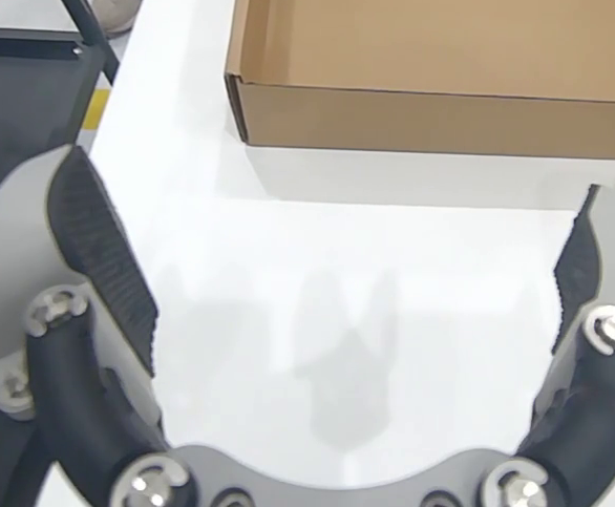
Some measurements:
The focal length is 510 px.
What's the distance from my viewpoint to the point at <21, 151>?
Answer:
53.1 cm
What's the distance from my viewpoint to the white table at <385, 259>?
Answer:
27.9 cm
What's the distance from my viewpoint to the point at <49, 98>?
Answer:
55.4 cm
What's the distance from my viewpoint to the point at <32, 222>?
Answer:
8.7 cm
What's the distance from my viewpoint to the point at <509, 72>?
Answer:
32.4 cm
